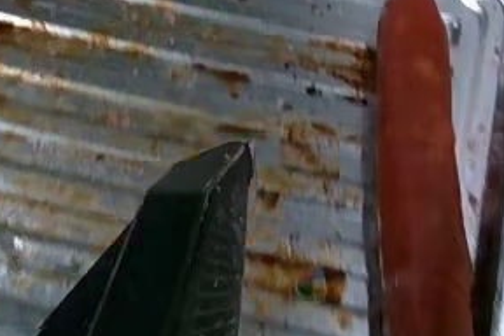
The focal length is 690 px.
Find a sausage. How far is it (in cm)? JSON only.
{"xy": [427, 266], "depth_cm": 12.8}
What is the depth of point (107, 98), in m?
0.144
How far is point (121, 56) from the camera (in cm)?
14.9
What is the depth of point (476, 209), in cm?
14.0
